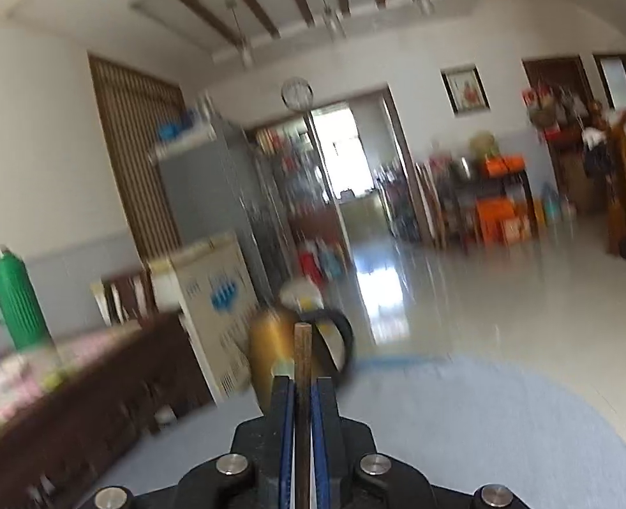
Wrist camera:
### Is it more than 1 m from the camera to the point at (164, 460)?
no

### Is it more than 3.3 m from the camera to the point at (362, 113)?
yes

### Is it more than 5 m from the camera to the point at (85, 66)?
no

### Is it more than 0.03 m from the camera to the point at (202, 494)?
yes

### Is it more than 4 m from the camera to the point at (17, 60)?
no

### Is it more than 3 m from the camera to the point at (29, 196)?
no

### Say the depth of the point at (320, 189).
4.89 m

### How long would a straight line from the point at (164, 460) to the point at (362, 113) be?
4.76 m

